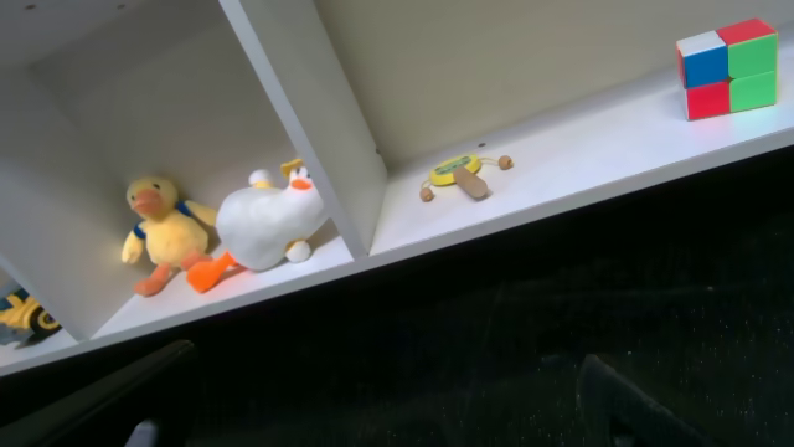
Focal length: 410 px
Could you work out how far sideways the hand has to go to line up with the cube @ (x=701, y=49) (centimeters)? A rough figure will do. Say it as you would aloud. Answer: Right twenty-one centimetres
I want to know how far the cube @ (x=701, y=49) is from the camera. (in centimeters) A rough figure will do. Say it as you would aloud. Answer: Twenty-eight centimetres
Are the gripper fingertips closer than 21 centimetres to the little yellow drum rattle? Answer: No
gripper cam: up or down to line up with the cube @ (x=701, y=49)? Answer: Up
